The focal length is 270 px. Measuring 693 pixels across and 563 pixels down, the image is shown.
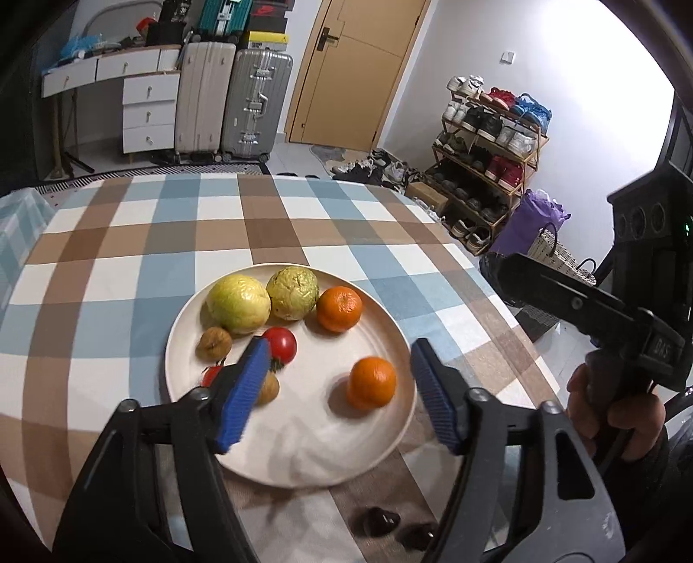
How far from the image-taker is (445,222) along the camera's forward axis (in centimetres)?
184.3

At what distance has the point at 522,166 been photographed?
4.400 feet

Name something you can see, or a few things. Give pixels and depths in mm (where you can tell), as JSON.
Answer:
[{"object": "cream plate", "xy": [302, 438], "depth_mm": 189}, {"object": "shoe rack", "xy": [489, 143]}, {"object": "yellow fruit", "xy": [238, 304], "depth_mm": 217}, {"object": "green fruit", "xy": [293, 293], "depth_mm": 247}]

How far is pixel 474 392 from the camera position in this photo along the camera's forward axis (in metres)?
0.07

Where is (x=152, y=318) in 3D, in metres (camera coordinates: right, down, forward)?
(-0.196, 0.050, 0.227)

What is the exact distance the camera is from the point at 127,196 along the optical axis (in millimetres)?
351

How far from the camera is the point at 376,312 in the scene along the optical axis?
0.29m

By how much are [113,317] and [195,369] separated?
12.0 cm

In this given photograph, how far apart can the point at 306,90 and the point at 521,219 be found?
6.826 feet

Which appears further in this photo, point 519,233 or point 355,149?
point 355,149

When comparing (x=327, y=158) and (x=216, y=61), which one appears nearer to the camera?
(x=216, y=61)

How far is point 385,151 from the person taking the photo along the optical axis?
104.41 inches

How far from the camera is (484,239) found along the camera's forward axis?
168.0 cm

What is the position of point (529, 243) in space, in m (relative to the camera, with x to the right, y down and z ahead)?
(1.098, -0.162, 1.252)

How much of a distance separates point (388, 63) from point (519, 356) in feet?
9.14

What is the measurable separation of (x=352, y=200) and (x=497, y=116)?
159.1 cm

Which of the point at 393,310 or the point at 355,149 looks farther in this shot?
the point at 355,149

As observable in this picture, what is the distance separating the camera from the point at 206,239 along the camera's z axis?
337 millimetres
